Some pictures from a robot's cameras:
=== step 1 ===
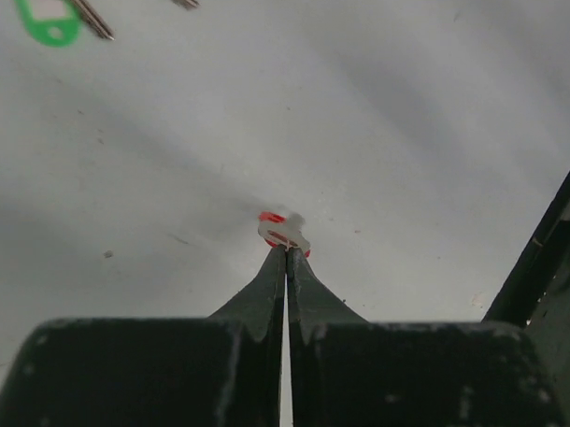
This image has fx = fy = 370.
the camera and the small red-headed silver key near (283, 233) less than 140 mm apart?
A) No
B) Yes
A

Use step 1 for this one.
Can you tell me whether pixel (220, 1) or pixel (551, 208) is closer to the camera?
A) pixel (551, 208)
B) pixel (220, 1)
B

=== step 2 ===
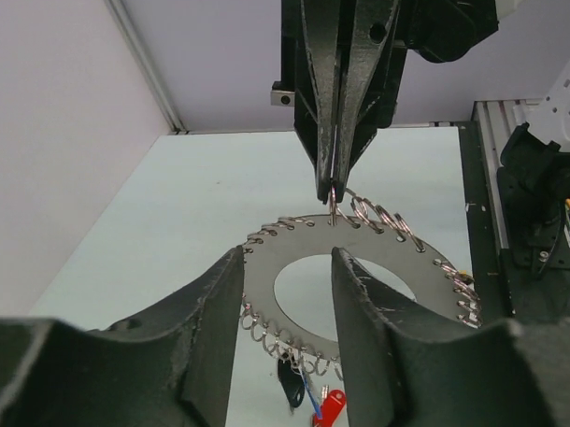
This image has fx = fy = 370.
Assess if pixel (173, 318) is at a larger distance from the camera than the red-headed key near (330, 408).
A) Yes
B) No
B

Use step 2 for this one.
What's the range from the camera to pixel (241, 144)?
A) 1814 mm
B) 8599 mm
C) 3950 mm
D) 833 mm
D

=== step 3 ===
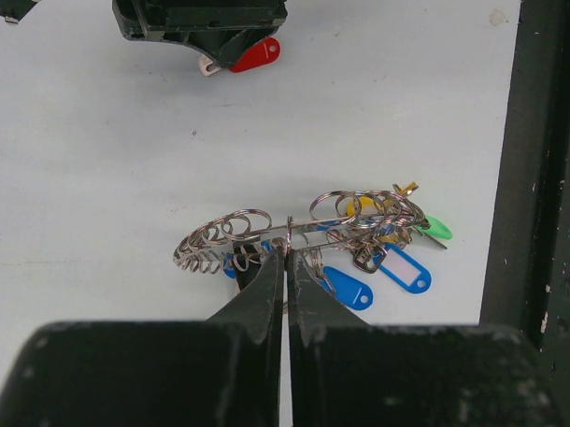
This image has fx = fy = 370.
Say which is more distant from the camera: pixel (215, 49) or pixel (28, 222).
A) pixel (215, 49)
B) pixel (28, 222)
B

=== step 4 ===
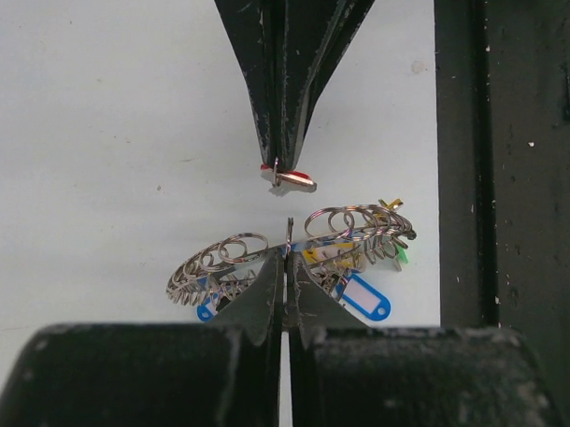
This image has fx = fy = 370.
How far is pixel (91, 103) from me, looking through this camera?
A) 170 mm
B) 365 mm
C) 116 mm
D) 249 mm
B

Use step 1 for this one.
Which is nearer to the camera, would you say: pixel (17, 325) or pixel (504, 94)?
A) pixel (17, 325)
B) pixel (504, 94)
A

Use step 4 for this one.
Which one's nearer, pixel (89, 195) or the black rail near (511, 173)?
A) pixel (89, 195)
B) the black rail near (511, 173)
B

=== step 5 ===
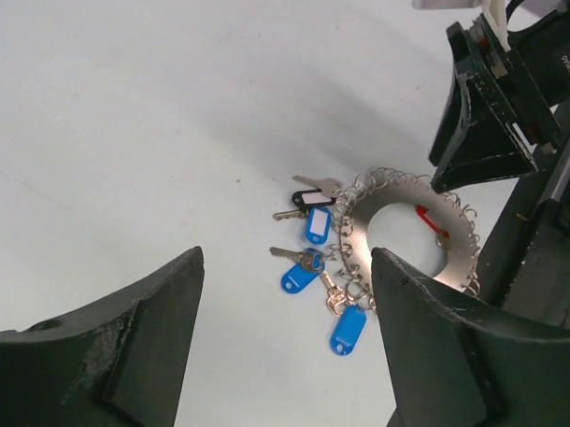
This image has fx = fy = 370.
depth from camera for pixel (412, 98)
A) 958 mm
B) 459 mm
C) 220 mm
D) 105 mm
B

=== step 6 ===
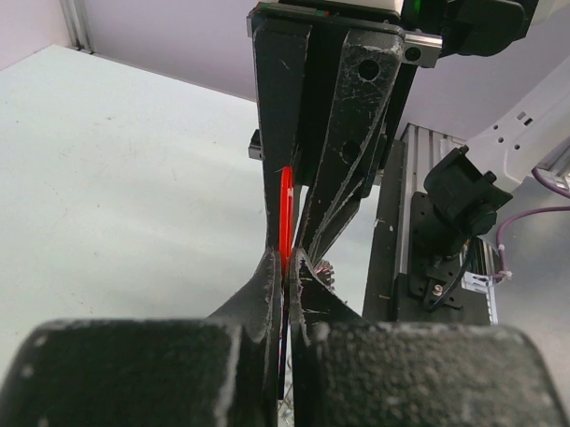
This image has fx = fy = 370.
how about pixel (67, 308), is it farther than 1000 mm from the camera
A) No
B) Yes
A

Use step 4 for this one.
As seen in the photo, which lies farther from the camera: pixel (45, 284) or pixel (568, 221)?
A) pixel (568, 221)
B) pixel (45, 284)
B

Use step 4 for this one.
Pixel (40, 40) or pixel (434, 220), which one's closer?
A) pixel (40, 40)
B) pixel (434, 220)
B

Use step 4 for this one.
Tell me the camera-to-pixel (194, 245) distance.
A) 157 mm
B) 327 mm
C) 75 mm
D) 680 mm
B

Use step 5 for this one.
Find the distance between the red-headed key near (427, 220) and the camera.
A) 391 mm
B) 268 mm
A

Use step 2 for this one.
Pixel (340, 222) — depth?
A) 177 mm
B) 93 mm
A

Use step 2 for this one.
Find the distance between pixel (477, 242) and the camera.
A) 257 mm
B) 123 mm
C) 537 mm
C

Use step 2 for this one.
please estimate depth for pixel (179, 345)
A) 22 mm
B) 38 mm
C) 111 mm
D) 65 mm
D

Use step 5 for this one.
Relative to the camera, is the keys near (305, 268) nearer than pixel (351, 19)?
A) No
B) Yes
B

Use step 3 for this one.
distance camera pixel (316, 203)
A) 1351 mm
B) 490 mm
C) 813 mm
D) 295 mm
D

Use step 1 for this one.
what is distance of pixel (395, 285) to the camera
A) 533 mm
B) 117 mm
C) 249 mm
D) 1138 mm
C

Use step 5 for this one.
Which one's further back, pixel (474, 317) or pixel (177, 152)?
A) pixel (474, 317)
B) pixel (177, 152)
B

